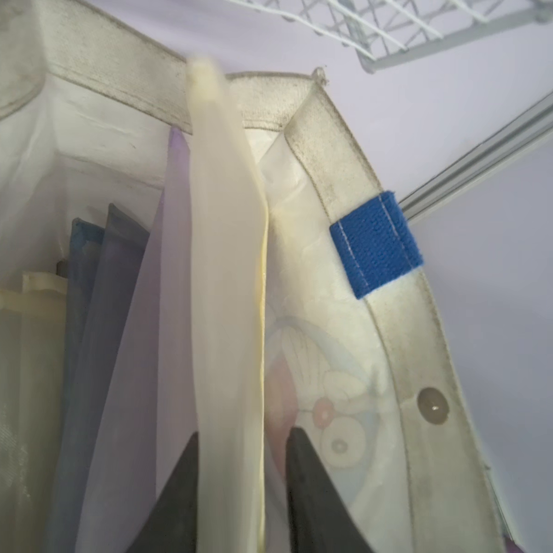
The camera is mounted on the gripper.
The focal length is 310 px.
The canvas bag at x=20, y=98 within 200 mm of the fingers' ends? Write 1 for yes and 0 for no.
1

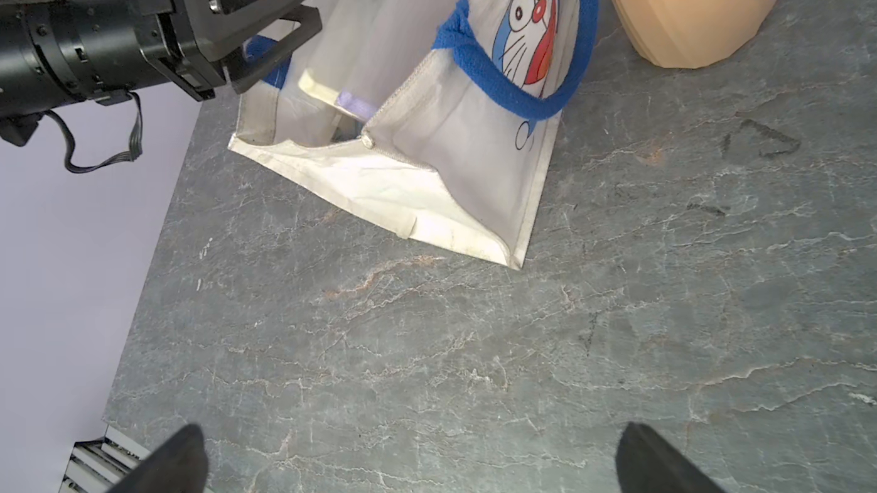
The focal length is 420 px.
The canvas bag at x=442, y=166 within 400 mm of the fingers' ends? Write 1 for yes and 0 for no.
1

